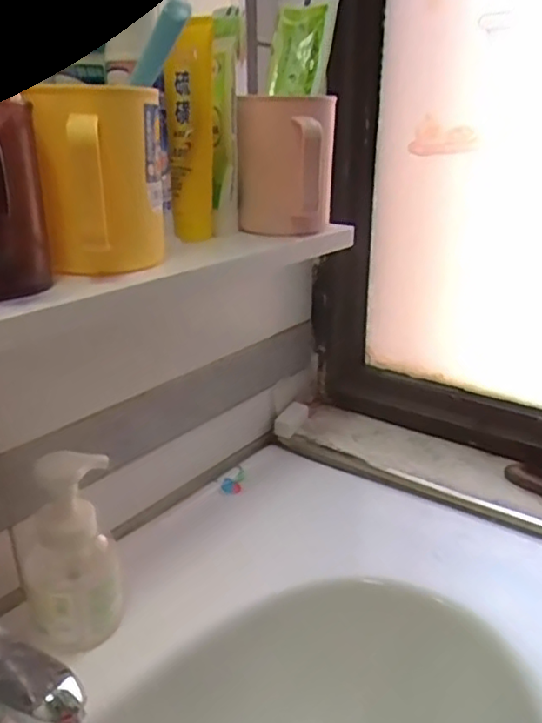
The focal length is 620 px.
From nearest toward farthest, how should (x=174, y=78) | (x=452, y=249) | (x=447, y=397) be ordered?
(x=174, y=78)
(x=447, y=397)
(x=452, y=249)

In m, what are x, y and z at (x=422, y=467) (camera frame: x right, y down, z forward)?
(0.167, 0.117, 0.681)

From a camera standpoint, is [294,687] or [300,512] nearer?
[294,687]

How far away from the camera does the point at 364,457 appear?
713mm

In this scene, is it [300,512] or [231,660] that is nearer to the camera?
[231,660]

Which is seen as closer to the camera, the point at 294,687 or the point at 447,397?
the point at 294,687

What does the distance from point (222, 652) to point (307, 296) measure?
42.8cm

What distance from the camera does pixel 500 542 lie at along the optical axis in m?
0.586

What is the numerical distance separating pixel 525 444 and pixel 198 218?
0.435m

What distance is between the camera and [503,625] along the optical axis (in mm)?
504

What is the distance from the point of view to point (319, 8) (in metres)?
0.540

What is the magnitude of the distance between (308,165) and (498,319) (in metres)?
0.684

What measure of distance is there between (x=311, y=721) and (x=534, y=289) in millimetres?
722

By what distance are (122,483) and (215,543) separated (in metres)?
0.116

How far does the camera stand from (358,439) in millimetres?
741

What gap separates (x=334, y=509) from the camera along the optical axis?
0.642 metres

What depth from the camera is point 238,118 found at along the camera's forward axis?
50.0 cm

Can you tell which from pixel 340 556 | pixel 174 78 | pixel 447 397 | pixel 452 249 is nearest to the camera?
pixel 174 78

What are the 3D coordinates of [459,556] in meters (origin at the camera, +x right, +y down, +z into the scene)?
(0.175, 0.181, 0.569)

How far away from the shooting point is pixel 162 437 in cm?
60.9

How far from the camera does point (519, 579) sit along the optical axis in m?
0.542

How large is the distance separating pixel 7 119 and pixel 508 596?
1.686 feet

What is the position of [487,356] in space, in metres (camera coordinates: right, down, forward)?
(0.387, -0.009, 1.103)
